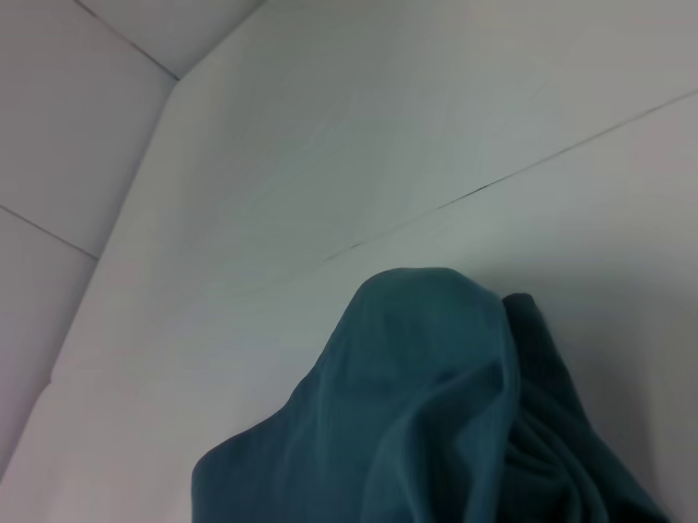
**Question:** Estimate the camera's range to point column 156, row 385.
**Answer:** About 63.7 centimetres.

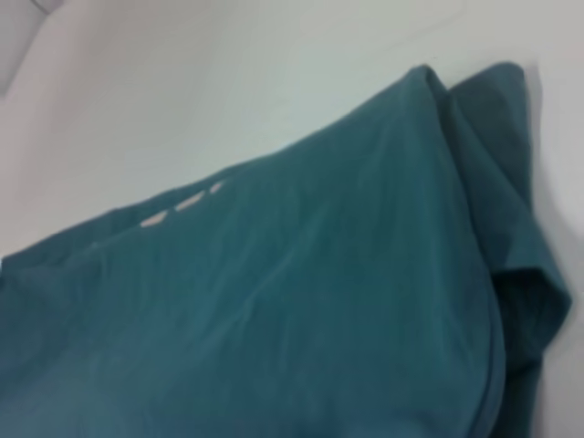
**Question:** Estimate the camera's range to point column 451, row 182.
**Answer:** About 27.5 centimetres.

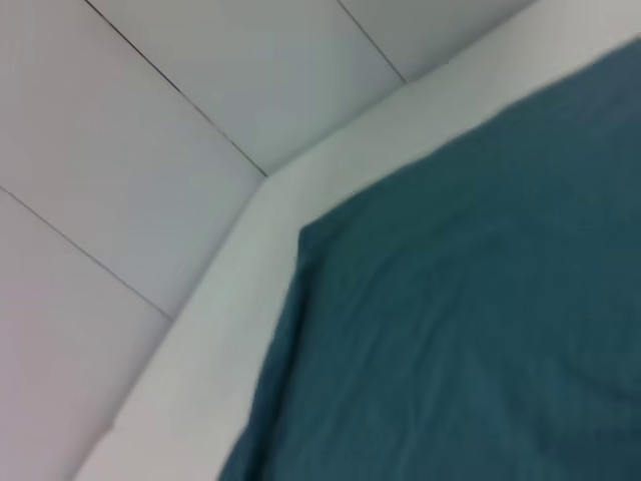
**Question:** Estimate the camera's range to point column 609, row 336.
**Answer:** About 35.1 centimetres.

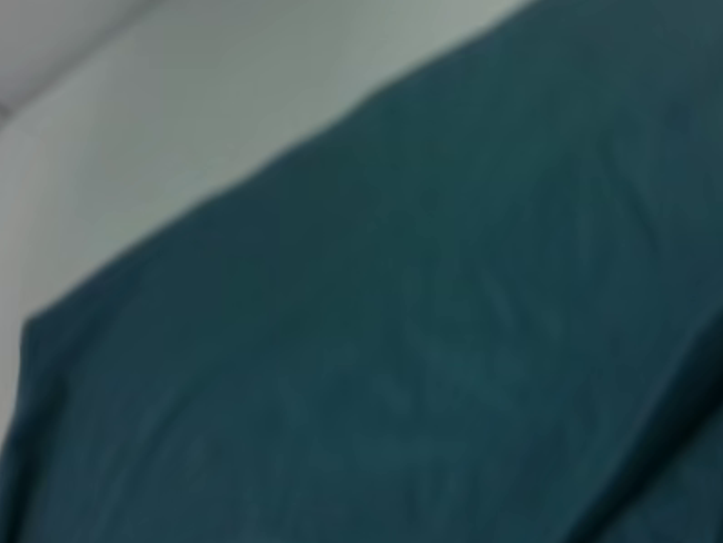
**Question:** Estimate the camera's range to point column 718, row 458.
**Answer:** About 32.3 centimetres.

